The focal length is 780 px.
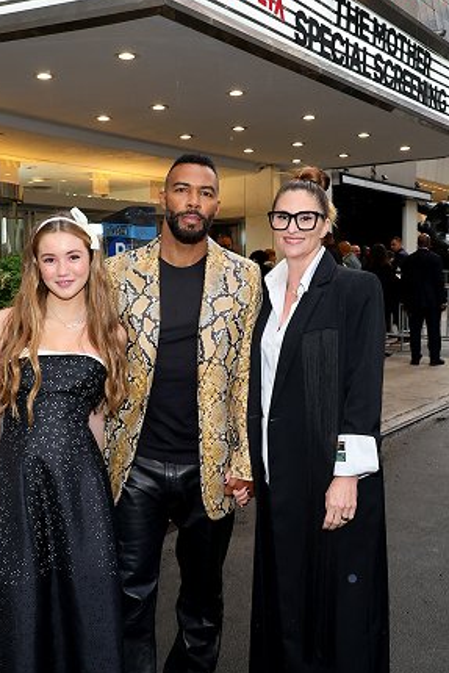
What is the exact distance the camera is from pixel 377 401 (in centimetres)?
253

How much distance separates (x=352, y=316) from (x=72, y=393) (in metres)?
0.94

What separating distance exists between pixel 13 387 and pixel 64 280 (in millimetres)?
392

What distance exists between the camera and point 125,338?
8.81ft

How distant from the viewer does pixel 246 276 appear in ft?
9.38

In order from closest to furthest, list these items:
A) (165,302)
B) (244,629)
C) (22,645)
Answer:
(22,645), (165,302), (244,629)

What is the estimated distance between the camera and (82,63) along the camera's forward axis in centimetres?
835

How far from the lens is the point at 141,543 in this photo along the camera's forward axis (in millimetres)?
2832

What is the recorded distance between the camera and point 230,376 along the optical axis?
2.86 metres

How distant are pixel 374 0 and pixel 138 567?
384 inches

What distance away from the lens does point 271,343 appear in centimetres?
267

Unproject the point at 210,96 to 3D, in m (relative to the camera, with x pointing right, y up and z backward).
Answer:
(-0.19, 3.16, -10.27)

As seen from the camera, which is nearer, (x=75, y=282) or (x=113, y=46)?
(x=75, y=282)

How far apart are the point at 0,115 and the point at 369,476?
31.8 feet

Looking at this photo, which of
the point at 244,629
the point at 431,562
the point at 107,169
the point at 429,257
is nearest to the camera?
the point at 244,629

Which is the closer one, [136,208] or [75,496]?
[75,496]

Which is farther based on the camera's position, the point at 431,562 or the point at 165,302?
the point at 431,562

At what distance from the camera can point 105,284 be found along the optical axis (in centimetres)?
266

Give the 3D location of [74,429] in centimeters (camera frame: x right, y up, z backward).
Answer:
(-48, -30, -249)

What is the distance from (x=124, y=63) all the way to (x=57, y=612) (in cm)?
711

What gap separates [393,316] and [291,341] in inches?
529

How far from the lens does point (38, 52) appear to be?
780 centimetres

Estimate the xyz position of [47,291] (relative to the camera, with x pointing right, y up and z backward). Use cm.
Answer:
(-60, 15, -262)
